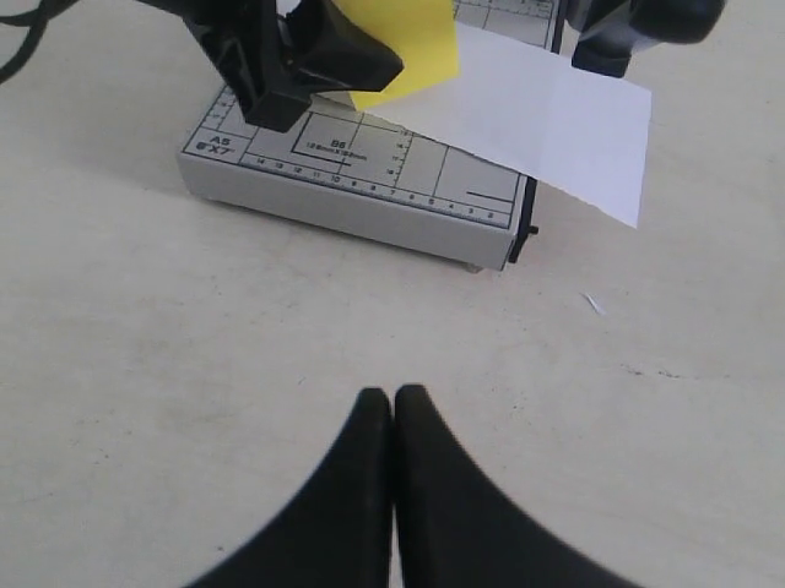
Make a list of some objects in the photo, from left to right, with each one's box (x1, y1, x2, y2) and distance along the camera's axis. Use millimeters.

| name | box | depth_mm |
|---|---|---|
| gray paper cutter | [178, 0, 564, 270] | 316 |
| white paper sheet | [368, 23, 651, 227] | 350 |

